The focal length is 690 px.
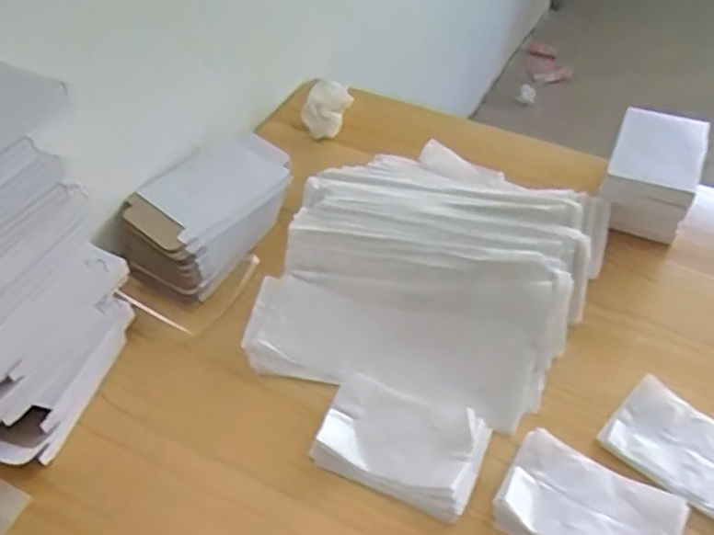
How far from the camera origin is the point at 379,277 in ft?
2.111

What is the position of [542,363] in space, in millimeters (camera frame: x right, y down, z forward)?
(162, 84, 602)

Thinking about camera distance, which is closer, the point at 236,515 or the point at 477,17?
the point at 236,515

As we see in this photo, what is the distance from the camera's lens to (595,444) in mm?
577

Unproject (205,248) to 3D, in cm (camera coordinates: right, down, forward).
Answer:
(-15.0, -1.9, 68.3)

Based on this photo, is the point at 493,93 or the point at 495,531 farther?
the point at 493,93

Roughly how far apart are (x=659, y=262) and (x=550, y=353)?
7.32 inches

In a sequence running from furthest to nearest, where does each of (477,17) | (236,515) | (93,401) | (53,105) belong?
1. (477,17)
2. (93,401)
3. (236,515)
4. (53,105)

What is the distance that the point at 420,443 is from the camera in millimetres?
568

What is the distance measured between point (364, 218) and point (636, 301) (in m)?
0.280

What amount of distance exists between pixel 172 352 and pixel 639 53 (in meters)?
1.537

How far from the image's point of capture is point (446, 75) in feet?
5.050

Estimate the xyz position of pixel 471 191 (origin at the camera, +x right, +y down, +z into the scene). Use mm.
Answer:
(118, -78, 709)

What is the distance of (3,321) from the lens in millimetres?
504

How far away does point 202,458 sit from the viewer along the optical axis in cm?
57.0

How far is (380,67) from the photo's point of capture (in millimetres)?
1373

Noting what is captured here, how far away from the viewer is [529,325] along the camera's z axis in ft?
1.971

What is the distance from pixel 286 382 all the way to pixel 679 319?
383mm

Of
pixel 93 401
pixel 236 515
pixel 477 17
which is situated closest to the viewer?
pixel 236 515

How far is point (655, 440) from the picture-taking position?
56.4 centimetres

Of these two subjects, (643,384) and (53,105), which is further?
(643,384)

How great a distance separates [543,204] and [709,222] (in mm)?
202

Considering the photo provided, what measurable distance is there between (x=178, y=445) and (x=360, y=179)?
0.321 meters
